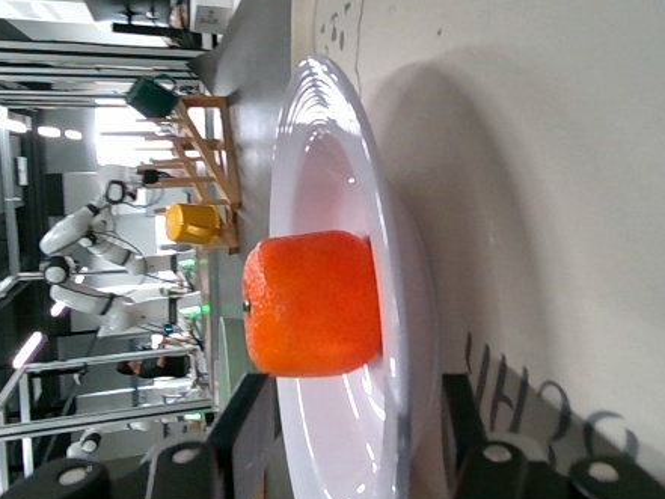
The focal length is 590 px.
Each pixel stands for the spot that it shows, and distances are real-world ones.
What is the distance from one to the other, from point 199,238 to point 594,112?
0.913 m

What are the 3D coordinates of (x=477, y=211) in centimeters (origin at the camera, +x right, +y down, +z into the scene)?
(4.5, -1.2, 17.6)

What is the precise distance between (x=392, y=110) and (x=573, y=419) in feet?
0.487

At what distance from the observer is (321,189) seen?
11.50 inches

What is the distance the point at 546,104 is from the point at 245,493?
11.7 centimetres

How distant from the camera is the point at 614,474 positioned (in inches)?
4.11

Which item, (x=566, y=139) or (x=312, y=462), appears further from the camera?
(x=312, y=462)

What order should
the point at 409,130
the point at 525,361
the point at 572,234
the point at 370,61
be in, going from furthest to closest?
the point at 370,61 → the point at 409,130 → the point at 525,361 → the point at 572,234

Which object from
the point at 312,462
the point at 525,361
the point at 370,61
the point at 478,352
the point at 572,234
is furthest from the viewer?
the point at 312,462

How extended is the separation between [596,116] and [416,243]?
90 mm

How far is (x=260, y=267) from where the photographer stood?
0.801 feet

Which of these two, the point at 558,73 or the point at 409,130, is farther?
the point at 409,130

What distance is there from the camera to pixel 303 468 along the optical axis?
30.0 centimetres

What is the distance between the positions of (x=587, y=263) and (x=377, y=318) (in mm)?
119

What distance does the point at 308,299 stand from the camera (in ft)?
0.771

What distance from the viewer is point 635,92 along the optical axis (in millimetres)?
110

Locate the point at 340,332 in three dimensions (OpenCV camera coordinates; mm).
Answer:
(3, 33, 237)

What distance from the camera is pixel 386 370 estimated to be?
15.1 centimetres

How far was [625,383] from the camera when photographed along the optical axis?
119mm

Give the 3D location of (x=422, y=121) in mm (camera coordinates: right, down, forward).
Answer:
(34, -48, 213)

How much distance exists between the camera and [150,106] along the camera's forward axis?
42.62 inches

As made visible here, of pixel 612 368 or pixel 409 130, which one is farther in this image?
pixel 409 130
